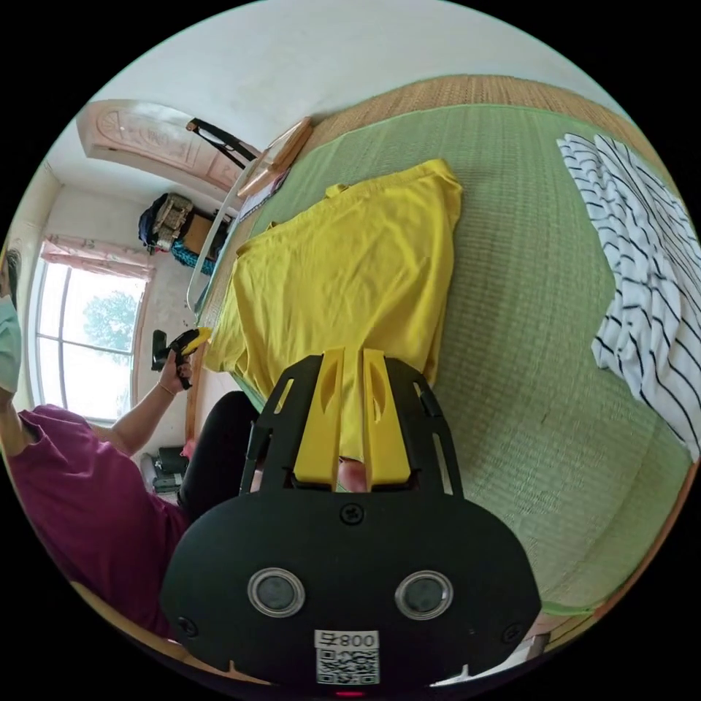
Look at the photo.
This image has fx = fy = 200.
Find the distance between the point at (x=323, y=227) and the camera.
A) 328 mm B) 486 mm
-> A
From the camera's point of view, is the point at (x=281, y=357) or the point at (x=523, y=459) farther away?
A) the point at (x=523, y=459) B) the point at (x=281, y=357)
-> B
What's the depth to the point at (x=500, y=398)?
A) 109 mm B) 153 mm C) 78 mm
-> B
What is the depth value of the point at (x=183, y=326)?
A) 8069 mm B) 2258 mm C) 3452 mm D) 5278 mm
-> B
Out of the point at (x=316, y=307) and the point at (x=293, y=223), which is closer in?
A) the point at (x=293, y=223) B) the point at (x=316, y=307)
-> B
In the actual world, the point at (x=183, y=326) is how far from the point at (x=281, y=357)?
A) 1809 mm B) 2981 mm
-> B
